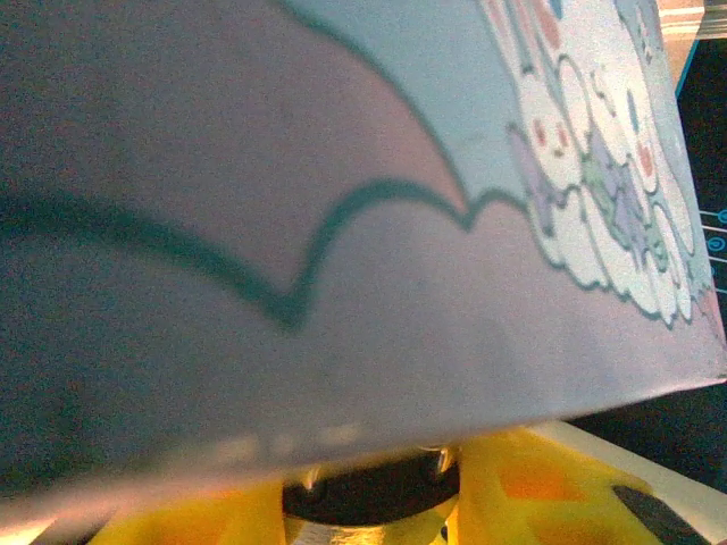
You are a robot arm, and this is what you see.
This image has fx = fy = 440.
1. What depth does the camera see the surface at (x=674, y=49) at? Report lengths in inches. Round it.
~19 in
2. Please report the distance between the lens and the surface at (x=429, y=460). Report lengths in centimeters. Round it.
~7 cm
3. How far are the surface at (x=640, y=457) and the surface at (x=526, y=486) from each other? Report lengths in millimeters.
~523 mm
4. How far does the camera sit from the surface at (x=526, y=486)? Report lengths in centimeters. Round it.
~6 cm
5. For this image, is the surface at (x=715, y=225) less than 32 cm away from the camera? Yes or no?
No
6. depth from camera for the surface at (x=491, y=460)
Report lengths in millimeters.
~69 mm
